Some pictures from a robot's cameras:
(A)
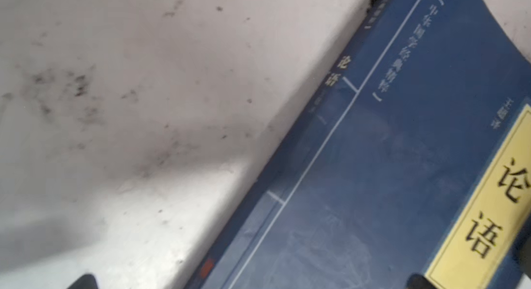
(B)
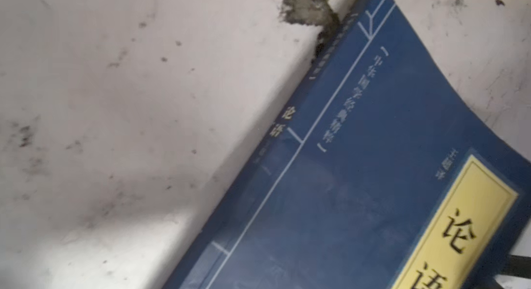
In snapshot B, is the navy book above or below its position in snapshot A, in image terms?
below
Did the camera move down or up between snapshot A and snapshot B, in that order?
up
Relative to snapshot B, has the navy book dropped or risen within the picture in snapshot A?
risen
